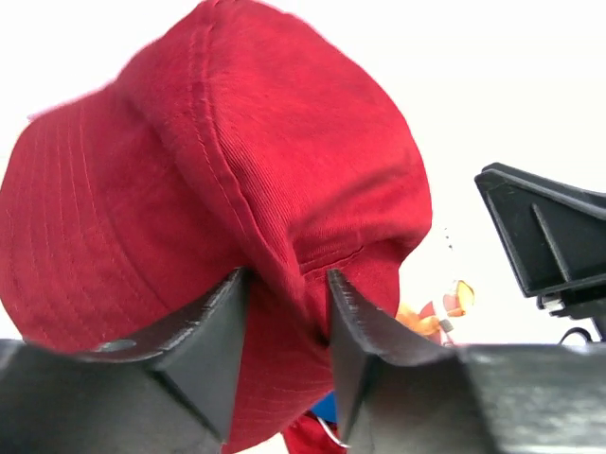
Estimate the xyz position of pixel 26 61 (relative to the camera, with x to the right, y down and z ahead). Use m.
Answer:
(-0.365, -0.227, 0.490)

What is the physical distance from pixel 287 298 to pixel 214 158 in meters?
0.054

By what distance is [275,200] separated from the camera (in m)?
0.126

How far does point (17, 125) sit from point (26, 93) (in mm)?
54

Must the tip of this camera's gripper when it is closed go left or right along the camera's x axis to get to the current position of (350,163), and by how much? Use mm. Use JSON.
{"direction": "right", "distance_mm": 25}

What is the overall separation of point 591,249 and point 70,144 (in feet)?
0.903

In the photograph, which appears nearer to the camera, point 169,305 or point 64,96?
point 169,305

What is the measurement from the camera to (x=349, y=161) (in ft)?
0.499

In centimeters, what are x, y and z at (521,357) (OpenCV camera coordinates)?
(1.9, 1.1, 3.2)

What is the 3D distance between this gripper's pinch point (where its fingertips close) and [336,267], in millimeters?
20

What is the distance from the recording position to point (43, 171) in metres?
0.162

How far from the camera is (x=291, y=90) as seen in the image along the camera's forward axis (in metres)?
0.152

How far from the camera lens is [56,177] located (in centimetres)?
16.0

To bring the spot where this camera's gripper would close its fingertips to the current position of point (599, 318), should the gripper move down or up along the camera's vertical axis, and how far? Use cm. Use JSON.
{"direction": "down", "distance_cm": 3.5}

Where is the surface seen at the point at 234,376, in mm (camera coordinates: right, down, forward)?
(-23, 51, 129)

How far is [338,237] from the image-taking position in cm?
14.6

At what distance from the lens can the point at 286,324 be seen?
5.80 inches

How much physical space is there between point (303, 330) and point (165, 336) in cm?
7.0

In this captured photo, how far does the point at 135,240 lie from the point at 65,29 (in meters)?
0.460

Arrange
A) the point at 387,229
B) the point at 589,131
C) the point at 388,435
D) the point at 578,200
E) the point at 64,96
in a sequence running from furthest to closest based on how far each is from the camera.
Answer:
the point at 589,131, the point at 64,96, the point at 578,200, the point at 387,229, the point at 388,435

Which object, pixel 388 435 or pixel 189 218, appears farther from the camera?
pixel 189 218

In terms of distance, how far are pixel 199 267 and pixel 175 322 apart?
56mm

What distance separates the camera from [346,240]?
149 mm

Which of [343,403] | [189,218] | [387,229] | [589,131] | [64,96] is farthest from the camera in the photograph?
[589,131]

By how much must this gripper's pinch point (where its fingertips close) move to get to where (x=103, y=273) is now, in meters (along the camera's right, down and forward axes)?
(-0.076, 0.000, 0.002)

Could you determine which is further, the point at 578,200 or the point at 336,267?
the point at 578,200

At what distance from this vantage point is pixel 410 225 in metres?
0.173
